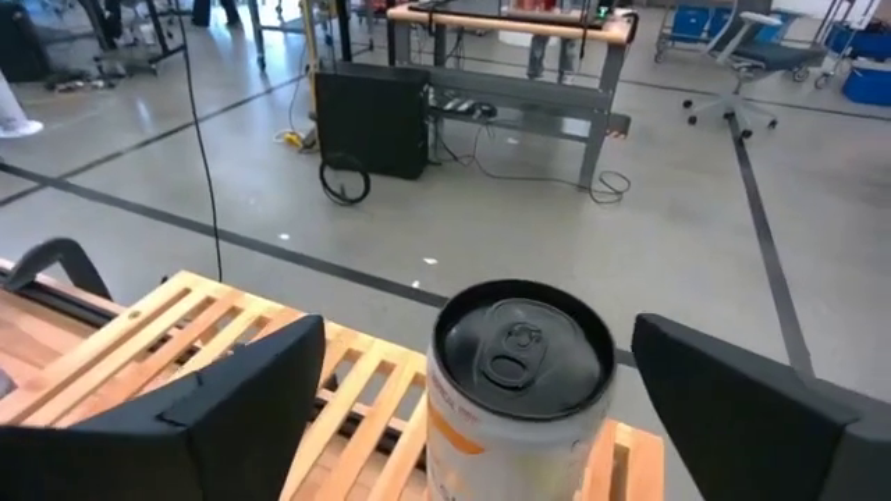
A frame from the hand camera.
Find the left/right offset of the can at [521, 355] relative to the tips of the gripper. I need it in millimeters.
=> My estimate is 13 millimeters right.
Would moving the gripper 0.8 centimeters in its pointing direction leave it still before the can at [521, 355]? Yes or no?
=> Yes
